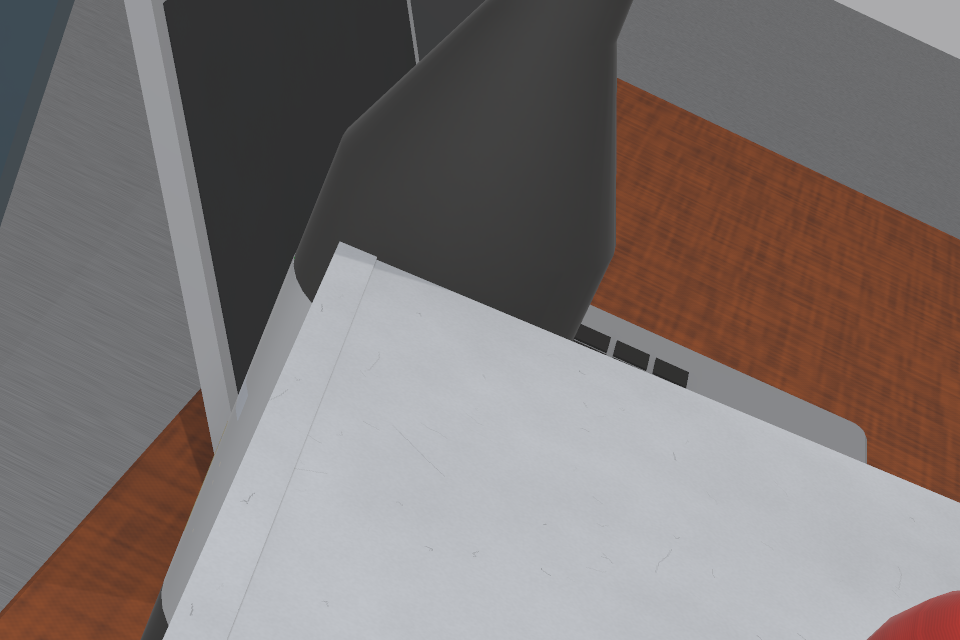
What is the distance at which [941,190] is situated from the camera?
396.0cm

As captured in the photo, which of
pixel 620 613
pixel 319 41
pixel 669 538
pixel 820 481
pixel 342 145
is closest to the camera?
pixel 620 613

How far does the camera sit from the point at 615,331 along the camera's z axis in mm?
931

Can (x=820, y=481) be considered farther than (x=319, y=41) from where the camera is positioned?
No

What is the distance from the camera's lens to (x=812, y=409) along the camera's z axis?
0.941 metres

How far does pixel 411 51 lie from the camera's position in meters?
0.900

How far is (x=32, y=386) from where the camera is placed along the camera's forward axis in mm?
2123

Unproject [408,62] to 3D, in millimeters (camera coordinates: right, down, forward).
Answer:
(-31, -111, 893)

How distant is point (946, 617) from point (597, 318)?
23.85 inches

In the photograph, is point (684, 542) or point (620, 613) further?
point (684, 542)

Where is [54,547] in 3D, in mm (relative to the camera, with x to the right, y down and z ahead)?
(-391, 209, 1903)

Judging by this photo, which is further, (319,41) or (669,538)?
(319,41)

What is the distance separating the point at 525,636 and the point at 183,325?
200.4 centimetres

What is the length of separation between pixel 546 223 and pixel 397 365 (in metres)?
0.069

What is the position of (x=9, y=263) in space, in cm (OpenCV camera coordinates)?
(-52.7, -6.3, 232.2)

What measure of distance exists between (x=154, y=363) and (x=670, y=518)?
1.857 m

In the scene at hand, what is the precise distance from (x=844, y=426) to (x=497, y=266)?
1.542 ft

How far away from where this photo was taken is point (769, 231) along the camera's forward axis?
1160mm

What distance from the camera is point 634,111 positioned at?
1.250 m

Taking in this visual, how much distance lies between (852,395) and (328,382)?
608 mm

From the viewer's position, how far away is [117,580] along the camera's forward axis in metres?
0.650

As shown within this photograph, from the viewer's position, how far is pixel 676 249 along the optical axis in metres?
1.081

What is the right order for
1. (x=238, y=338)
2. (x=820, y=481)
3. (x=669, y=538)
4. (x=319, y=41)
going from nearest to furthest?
(x=669, y=538) → (x=820, y=481) → (x=238, y=338) → (x=319, y=41)
